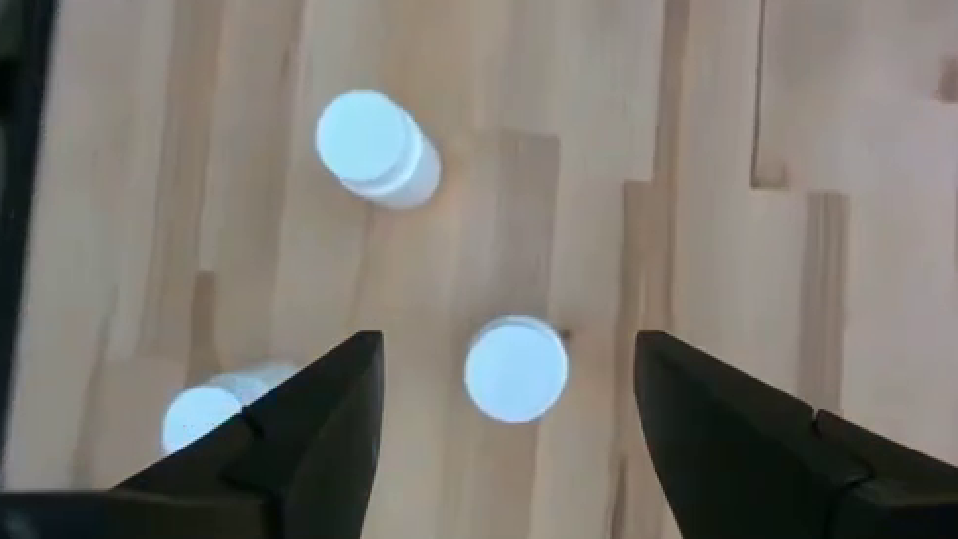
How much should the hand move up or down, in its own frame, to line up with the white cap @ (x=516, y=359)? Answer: down: 2.4 inches
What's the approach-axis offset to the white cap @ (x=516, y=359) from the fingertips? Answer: 4.3 inches
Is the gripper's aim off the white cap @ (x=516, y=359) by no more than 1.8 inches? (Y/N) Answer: N
